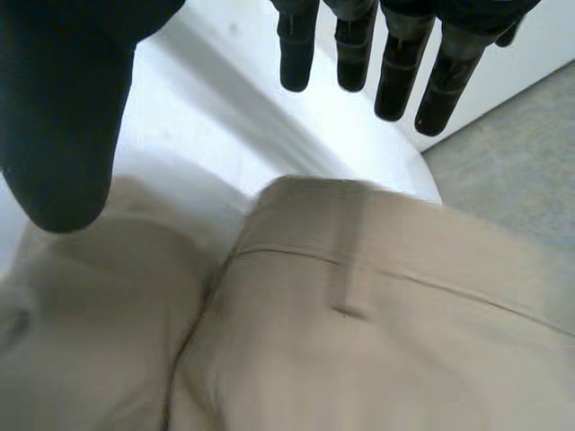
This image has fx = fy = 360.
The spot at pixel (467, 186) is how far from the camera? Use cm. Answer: That's 75.2 cm.
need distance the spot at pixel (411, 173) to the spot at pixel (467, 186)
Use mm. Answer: About 143 mm apart.
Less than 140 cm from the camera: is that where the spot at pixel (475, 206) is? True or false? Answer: true
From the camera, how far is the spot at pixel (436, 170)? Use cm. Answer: I'd say 82.9 cm.
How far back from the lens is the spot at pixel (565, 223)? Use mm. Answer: I'd say 583 mm.
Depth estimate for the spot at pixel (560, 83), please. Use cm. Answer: The depth is 70.1 cm.
